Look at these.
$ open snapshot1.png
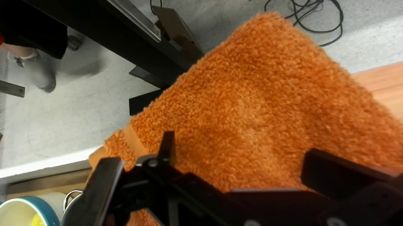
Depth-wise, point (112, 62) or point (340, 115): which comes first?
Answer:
point (340, 115)
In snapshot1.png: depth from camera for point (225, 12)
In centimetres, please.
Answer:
84.3 centimetres
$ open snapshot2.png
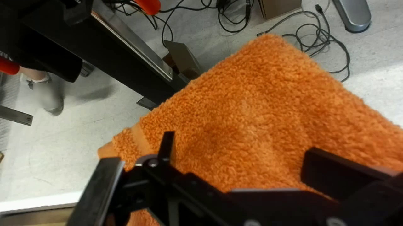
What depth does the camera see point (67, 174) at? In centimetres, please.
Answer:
101.0 centimetres
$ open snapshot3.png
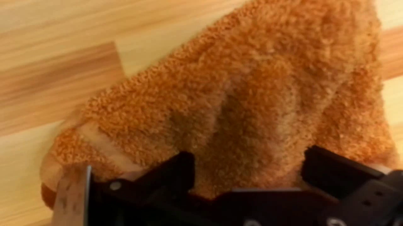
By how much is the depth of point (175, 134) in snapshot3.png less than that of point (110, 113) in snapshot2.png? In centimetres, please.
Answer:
89.4 centimetres
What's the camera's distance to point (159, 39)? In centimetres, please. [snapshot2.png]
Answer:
102.2 centimetres
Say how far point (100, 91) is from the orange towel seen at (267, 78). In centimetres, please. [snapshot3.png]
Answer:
8.8 centimetres
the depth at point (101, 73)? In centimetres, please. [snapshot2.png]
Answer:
113.4 centimetres
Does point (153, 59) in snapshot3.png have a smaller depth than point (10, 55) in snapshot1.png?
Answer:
yes
